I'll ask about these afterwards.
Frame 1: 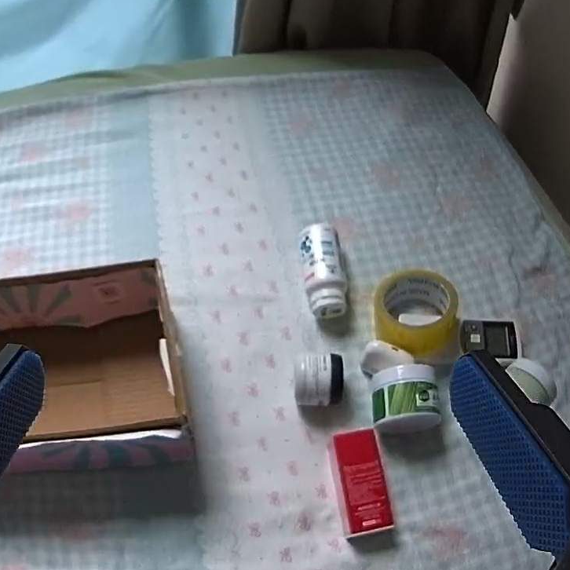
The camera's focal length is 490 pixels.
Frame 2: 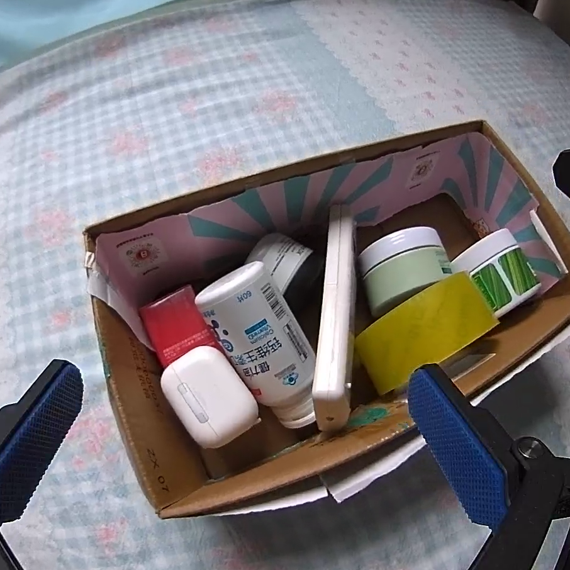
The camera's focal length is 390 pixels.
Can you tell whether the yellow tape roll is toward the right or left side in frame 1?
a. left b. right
b
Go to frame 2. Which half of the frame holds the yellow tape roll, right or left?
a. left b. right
b
